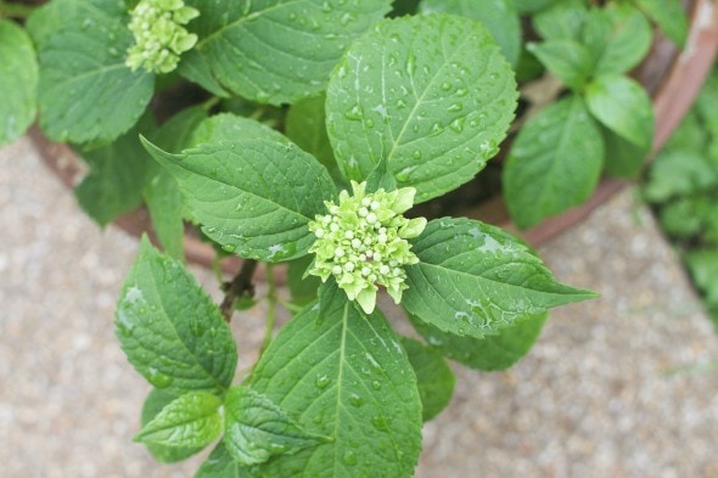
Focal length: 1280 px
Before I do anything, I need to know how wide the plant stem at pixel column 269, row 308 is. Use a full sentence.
From the image, the width of the plant stem at pixel column 269, row 308 is estimated at 4 millimeters.
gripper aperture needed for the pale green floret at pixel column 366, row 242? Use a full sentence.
The real width of the pale green floret at pixel column 366, row 242 is roughly 45 millimeters.
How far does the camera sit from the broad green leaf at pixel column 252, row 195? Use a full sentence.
The estimated depth of the broad green leaf at pixel column 252, row 195 from the camera is 513 millimeters.
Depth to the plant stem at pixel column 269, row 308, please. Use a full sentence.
The z-distance from the camera to the plant stem at pixel column 269, row 308 is 655 millimeters.
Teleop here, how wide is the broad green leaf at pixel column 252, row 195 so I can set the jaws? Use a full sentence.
Width-wise, the broad green leaf at pixel column 252, row 195 comes in at 49 millimeters.
